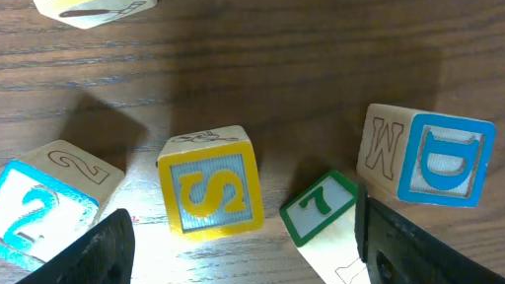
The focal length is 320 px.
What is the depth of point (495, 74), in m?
0.136
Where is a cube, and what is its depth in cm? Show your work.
Position in the image: (207, 164)
Endpoints: (163, 193), (257, 175)
Apparent span = sqrt((257 - 163)**2 + (193 - 175)**2) = 96 px
True span ~ 2.9 cm
Depth = focal length * true span / apparent span = 320 * 2.9 / 96 = 9.7 cm
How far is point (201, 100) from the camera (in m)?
0.125
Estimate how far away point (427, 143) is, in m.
0.103
